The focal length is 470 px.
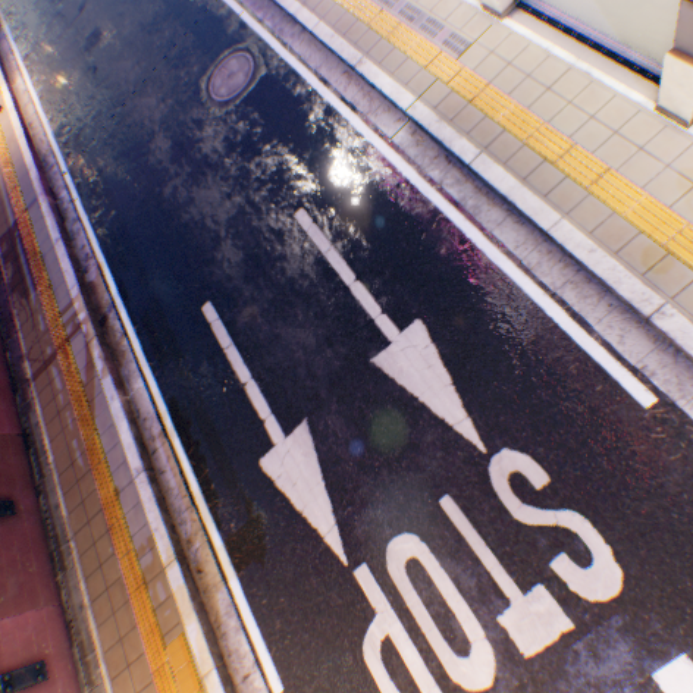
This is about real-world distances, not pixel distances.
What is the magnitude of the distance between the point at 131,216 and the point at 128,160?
142 centimetres

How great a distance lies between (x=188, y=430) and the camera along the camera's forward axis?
23.7 feet

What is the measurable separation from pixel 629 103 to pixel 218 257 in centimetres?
609

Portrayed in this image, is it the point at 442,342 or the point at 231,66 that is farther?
the point at 231,66

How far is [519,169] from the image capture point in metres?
5.36

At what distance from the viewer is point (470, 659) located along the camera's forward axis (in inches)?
188

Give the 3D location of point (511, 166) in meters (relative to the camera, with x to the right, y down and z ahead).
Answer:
(1.99, -2.17, 5.42)

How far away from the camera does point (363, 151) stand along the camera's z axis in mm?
6805

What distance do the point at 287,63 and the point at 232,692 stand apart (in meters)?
9.28

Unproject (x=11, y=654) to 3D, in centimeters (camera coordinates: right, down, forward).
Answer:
(-422, 386, 643)

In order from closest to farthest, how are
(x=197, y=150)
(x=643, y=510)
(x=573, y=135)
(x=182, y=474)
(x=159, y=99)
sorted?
(x=643, y=510), (x=573, y=135), (x=182, y=474), (x=197, y=150), (x=159, y=99)

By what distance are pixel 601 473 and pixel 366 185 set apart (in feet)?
15.4

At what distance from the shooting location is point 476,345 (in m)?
5.39

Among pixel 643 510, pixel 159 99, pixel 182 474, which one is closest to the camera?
pixel 643 510

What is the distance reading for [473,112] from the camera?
19.1 ft

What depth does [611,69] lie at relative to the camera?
508 cm

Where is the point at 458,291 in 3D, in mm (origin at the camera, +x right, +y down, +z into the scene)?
(1380, -685, 5634)

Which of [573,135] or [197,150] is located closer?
[573,135]

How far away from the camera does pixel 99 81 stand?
11.0 metres

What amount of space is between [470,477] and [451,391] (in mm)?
962

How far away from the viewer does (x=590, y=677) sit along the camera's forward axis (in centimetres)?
428

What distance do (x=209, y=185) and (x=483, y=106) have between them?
192 inches

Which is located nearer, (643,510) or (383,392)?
(643,510)
